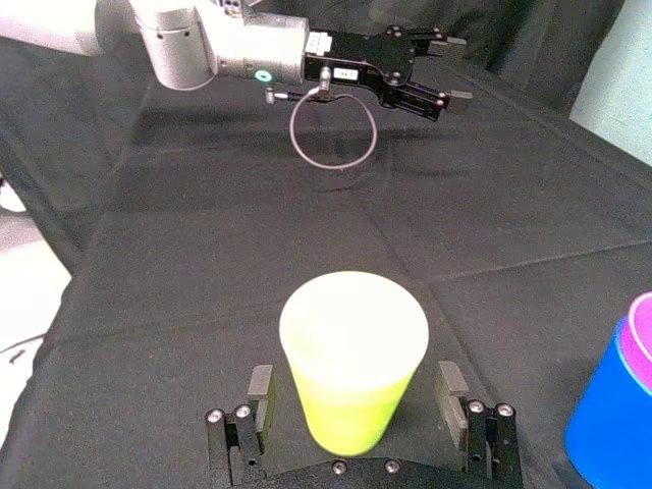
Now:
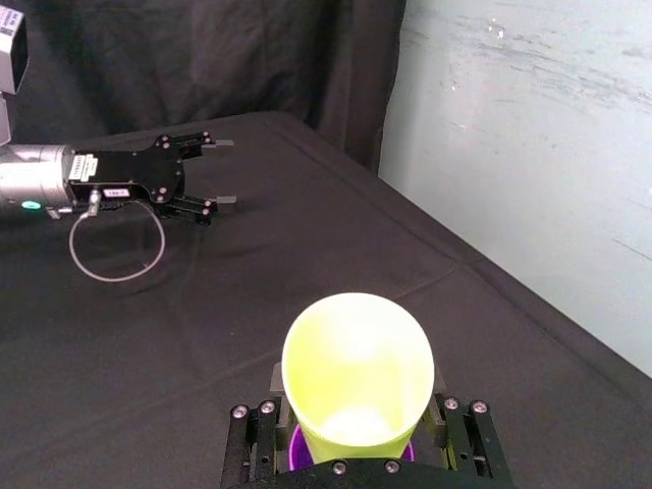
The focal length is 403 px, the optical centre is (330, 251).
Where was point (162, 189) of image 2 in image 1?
[396, 74]
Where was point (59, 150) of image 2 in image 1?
[301, 20]
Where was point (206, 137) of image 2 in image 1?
[437, 33]
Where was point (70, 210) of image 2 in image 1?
[286, 95]
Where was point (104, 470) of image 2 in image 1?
hidden
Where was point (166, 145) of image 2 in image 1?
[398, 33]
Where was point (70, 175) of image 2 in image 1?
[306, 48]
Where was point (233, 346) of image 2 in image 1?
[444, 255]
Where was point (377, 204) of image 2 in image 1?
[589, 151]
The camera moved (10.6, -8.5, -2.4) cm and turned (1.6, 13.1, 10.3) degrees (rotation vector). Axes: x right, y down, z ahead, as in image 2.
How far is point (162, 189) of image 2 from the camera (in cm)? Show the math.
Match in image 1: (396, 74)
Lens distortion: small
With the camera's turn undone = (396, 74) rotated by (-1.6, -13.1, -10.3) degrees = (272, 87)
Disparity in x = 272 - 162 = 110 px
Pixels from centre = 272 - 330 = -58 px
Depth = (focal length * move right - pixels from centre * move ahead) / disparity = (403 * 10.6 - (-58) * (-2.4)) / 110 = (4271.8 - 139.2) / 110 = 4132.6 / 110 = 37.6 cm
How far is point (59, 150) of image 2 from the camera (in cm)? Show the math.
Match in image 1: (301, 20)
Lens distortion: small
With the camera's turn undone = (301, 20) rotated by (-1.6, -13.1, -10.3) degrees = (164, 40)
Disparity in y = 40 - 150 = -110 px
Pixels from centre = 40 - 251 = -211 px
Depth = (focal length * move down - pixels from centre * move ahead) / disparity = (403 * (-8.5) - (-211) * (-2.4)) / (-110) = (-3425.5 - 506.4) / (-110) = -3931.9 / (-110) = 35.7 cm
